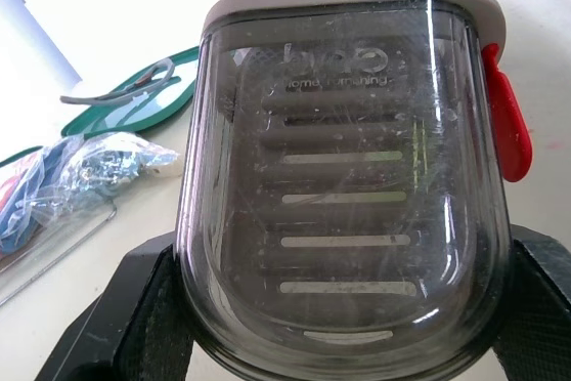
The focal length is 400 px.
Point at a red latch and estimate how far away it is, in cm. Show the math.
Location: (503, 112)
Edge pixels: (494, 43), (520, 179)
Apparent span = √((520 − 494)² + (179 − 43)²) = 138 px
Actual span ≈ 3.3 cm
Distance = focal length × actual span / apparent span = 400 × 3.3 / 138 = 9.6 cm
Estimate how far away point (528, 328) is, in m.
0.069
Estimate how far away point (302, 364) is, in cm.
6.9
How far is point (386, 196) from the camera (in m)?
0.075
